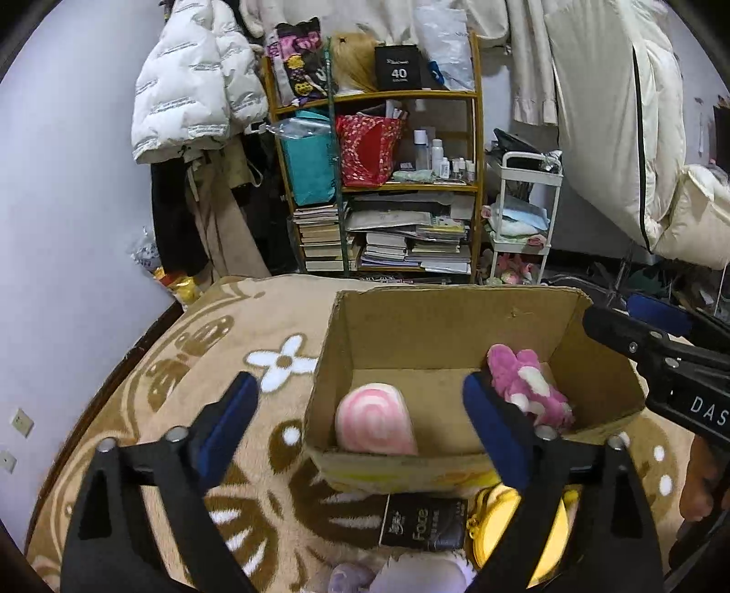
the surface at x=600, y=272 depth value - 90cm
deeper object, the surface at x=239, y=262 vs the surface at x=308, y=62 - The surface at x=239, y=262
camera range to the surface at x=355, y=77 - 72cm
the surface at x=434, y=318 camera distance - 25cm
